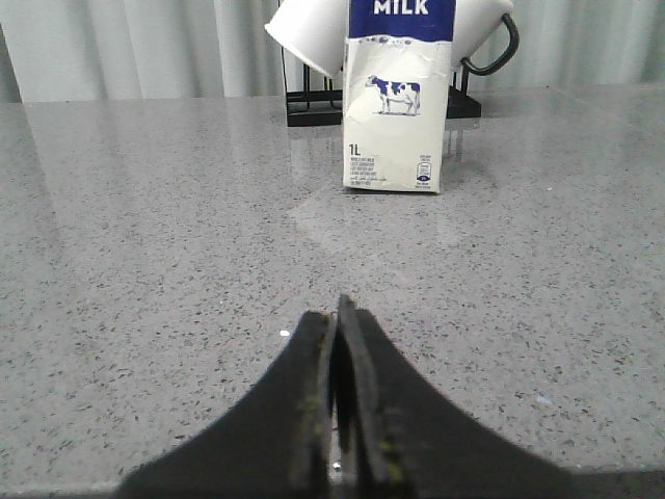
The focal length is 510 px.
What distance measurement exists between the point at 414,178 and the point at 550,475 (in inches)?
13.18

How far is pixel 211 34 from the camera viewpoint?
72.6 cm

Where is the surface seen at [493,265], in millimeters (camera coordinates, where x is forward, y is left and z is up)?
(295, -92, -21)

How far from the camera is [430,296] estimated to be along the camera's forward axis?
0.268 meters

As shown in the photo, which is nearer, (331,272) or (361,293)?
(361,293)

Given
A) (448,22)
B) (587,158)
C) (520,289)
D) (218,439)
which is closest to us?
(218,439)

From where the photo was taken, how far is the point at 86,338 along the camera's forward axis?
24.5cm

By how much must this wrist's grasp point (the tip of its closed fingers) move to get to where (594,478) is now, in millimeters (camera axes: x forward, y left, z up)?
(57, -88, -51)

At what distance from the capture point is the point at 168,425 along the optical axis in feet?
0.641

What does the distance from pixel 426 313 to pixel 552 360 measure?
2.34 inches

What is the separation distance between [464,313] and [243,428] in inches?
8.02

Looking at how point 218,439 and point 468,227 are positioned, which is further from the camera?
point 468,227

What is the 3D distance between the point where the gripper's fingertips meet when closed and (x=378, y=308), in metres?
0.146

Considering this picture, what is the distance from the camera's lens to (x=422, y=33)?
33.7 cm

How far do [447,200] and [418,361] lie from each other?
0.602 ft

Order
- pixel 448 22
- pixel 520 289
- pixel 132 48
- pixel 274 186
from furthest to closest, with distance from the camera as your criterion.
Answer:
pixel 132 48 → pixel 274 186 → pixel 448 22 → pixel 520 289

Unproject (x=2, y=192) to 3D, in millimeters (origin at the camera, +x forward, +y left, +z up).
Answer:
(421, 269, 29)

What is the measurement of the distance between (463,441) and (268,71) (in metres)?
0.735

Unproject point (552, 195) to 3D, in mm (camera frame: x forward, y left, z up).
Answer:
(383, -163, 24)

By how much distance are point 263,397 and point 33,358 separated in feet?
0.666

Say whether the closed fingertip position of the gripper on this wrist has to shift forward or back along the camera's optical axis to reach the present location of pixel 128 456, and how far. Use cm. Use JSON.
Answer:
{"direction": "forward", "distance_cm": 6.7}

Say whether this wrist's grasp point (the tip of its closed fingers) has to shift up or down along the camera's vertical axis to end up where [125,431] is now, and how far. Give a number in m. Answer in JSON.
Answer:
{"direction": "down", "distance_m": 0.043}

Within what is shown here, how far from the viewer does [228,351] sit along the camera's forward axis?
0.233 meters

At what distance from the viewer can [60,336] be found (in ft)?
0.809

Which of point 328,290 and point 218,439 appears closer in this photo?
point 218,439

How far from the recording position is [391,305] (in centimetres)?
26.2

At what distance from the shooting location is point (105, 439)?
19.0cm
